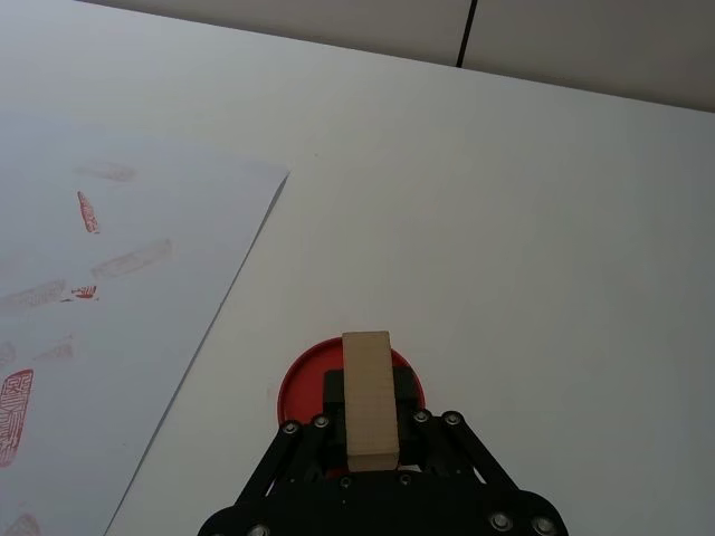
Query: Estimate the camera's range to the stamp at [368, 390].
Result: 15.7 centimetres
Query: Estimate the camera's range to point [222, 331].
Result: 22.4 centimetres
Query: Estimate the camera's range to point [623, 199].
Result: 28.9 centimetres
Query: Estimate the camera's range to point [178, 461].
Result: 18.8 centimetres
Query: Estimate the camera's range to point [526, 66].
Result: 35.1 centimetres
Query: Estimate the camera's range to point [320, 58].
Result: 35.7 centimetres
